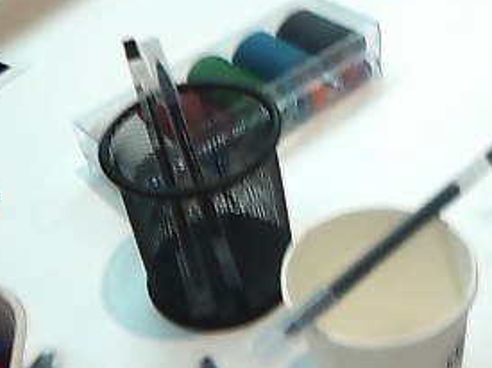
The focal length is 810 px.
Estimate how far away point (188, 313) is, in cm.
41.2
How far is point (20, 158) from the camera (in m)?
0.57
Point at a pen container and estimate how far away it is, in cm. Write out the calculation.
Location: (197, 254)
Edge pixels: (184, 84), (206, 327)
Size in pixels = √((206 - 184)² + (327 - 84)²) = 244 px
Real size ≈ 12.4 cm
Depth = focal length · real size / size in pixels = 810 · 12.4 / 244 = 41.2 cm
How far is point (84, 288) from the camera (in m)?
0.45
